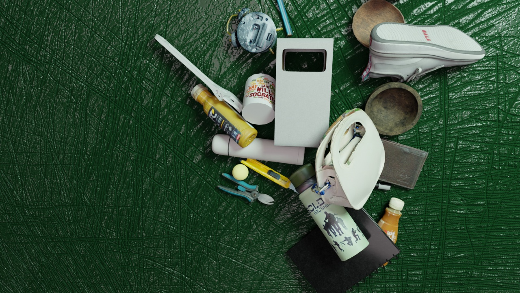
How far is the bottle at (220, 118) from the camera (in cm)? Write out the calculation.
Edge pixels: (193, 87), (252, 141)
Physical span across the line of sight ≈ 18.9 cm
Span in pixels = sqrt((252 - 193)^2 + (141 - 87)^2) = 80 px
Focal length ≈ 370 px
Distance from the camera = focal length * physical span / span in pixels = 370 * 18.9 / 80 = 87.4 cm
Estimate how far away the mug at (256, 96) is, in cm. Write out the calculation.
Edge pixels: (259, 73), (258, 125)
Physical span across the line of sight ≈ 11.9 cm
Span in pixels = sqrt((259 - 258)^2 + (125 - 73)^2) = 52 px
Distance from the camera = focal length * physical span / span in pixels = 370 * 11.9 / 52 = 84.7 cm
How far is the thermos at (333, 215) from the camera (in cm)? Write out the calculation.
Edge pixels: (298, 168), (357, 253)
Physical span across the line of sight ≈ 24.4 cm
Span in pixels = sqrt((357 - 298)^2 + (253 - 168)^2) = 103 px
Distance from the camera = focal length * physical span / span in pixels = 370 * 24.4 / 103 = 87.7 cm
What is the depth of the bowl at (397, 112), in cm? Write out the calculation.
Edge pixels: (364, 108), (422, 108)
Physical span across the line of sight ≈ 13.1 cm
Span in pixels = 422 - 364 = 58 px
Distance from the camera = focal length * physical span / span in pixels = 370 * 13.1 / 58 = 83.6 cm
